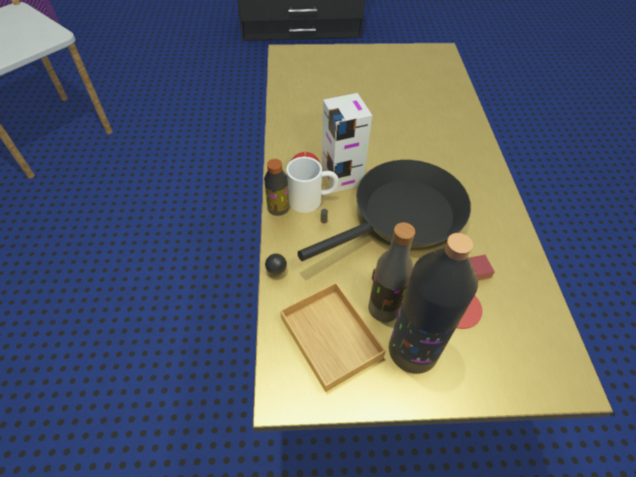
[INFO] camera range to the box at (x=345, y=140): 90.8 cm
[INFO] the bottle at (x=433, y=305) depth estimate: 59.0 cm
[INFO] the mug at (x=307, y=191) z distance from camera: 93.0 cm
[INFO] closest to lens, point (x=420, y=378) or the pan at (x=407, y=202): point (x=420, y=378)
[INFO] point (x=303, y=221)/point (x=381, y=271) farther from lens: point (x=303, y=221)
